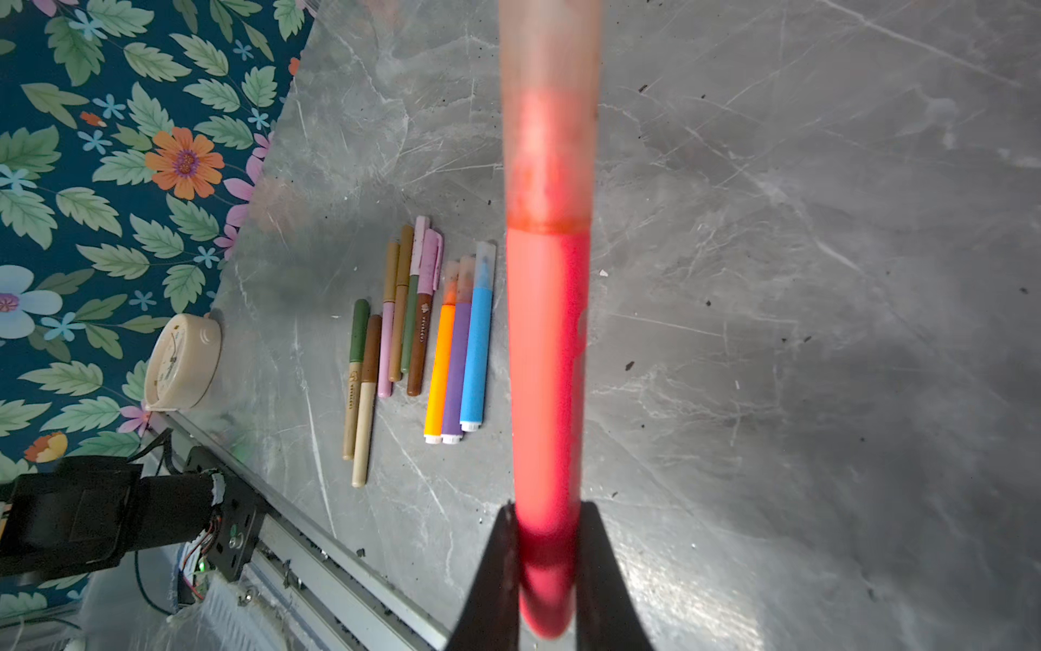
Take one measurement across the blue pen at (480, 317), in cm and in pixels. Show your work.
Real span ~ 13.5 cm
Opposite edges: (469, 431), (488, 243)
Apparent span = sqrt((488 - 469)**2 + (431 - 243)**2) = 189 px
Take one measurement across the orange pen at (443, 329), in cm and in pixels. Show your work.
Real span ~ 13.3 cm
Opposite edges: (432, 443), (451, 261)
Apparent span = sqrt((451 - 432)**2 + (443 - 261)**2) = 183 px
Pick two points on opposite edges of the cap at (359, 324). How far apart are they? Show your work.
Real span ~ 5.7 cm
Opposite edges: (354, 362), (363, 299)
Apparent span = sqrt((363 - 354)**2 + (362 - 299)**2) = 64 px
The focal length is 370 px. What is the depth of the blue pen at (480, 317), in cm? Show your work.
Distance from the camera = focal length * real span / apparent span = 370 * 13.5 / 189 = 26.4 cm
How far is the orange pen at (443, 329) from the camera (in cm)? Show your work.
Distance from the camera = focal length * real span / apparent span = 370 * 13.3 / 183 = 26.9 cm
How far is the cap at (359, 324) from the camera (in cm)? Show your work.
Distance from the camera = focal length * real span / apparent span = 370 * 5.7 / 64 = 33.0 cm
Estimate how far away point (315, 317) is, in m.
0.410
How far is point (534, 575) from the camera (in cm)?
6.9
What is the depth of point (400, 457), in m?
0.292
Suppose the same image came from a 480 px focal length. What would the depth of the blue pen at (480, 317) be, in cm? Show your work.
Distance from the camera = focal length * real span / apparent span = 480 * 13.5 / 189 = 34.3 cm
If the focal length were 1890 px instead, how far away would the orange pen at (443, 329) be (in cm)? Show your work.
Distance from the camera = focal length * real span / apparent span = 1890 * 13.3 / 183 = 137.4 cm
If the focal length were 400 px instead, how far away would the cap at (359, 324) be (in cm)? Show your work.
Distance from the camera = focal length * real span / apparent span = 400 * 5.7 / 64 = 35.6 cm
